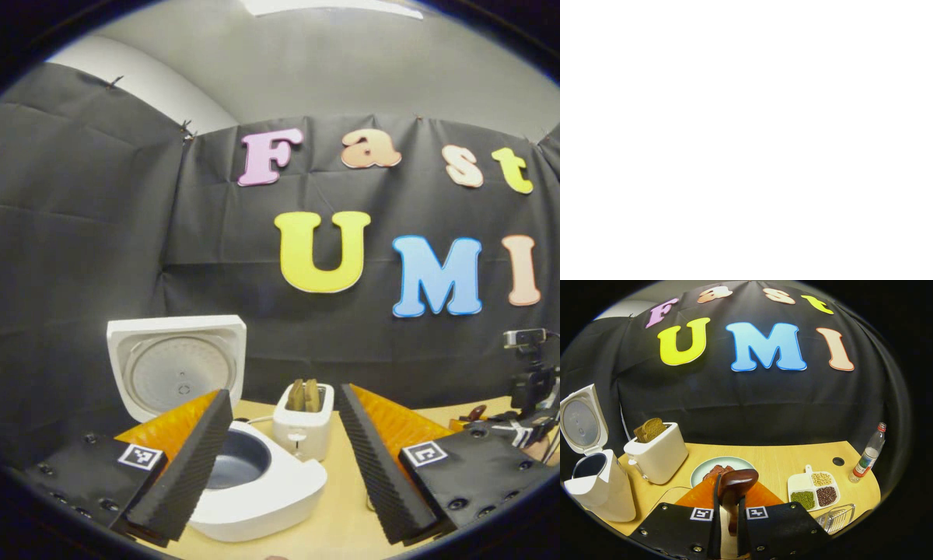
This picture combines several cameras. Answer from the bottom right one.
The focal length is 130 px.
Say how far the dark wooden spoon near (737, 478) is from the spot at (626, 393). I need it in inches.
Looks like 36.0 inches.
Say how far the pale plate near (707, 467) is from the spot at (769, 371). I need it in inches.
Looks like 19.6 inches.
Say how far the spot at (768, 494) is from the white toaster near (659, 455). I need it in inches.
Looks like 13.3 inches.
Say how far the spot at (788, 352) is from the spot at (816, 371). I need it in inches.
Looks like 6.5 inches.
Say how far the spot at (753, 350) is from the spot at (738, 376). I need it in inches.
Looks like 6.2 inches.
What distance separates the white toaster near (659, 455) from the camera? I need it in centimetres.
About 28.2 centimetres.
